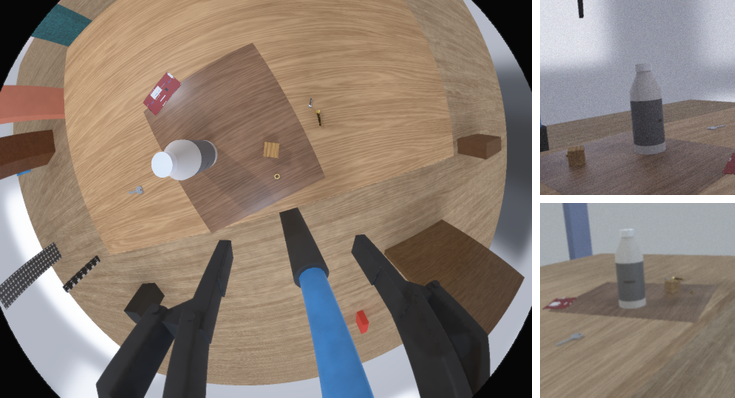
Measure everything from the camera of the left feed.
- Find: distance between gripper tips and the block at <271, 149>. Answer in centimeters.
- 22.7 cm
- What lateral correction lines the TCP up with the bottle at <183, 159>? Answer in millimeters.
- 119 mm left
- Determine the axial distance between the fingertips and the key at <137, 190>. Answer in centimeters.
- 23.9 cm
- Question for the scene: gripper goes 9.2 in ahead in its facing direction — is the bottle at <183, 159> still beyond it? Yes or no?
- no
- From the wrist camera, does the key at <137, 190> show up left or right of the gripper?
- left
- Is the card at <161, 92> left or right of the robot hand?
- left
